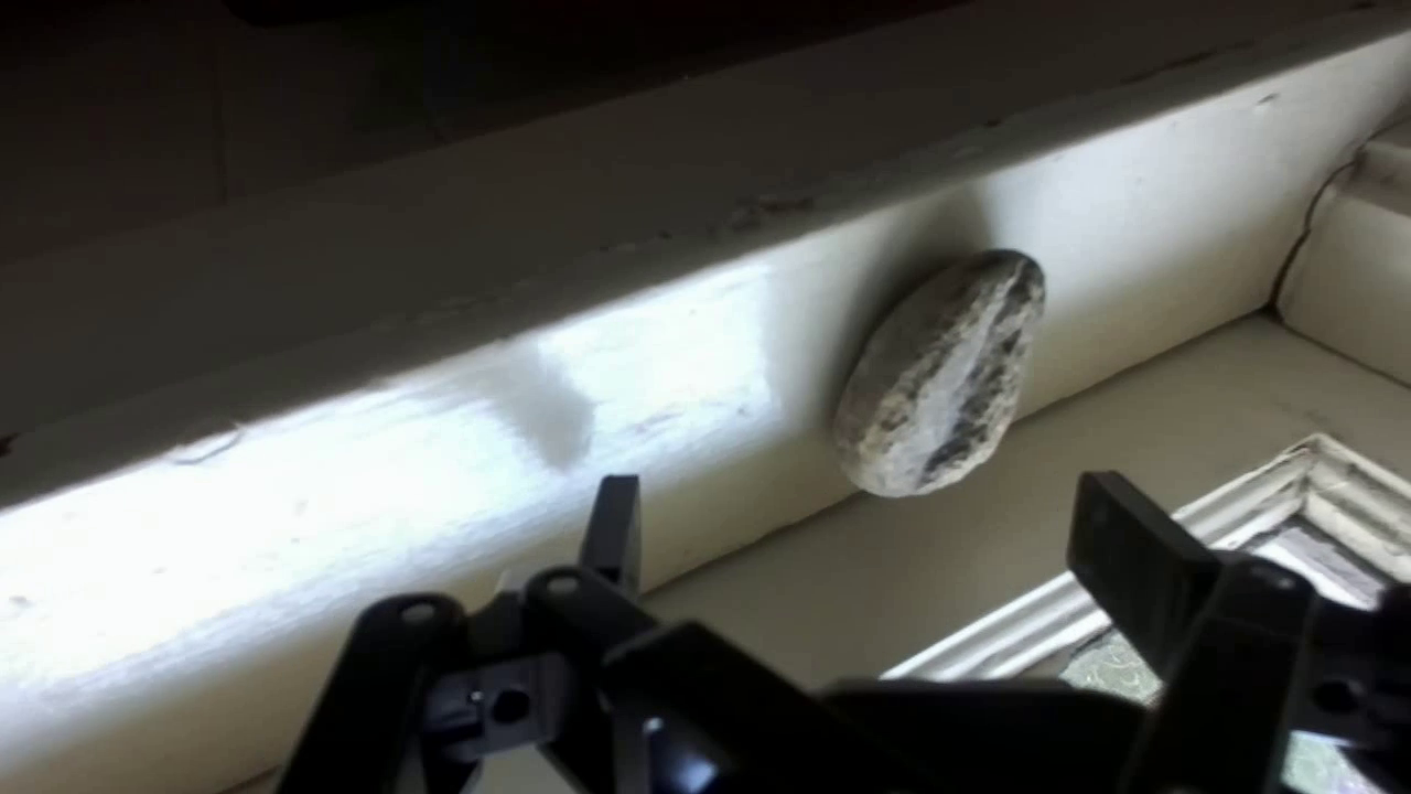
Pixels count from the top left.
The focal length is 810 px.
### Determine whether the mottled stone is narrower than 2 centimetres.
no

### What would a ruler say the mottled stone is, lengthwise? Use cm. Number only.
6

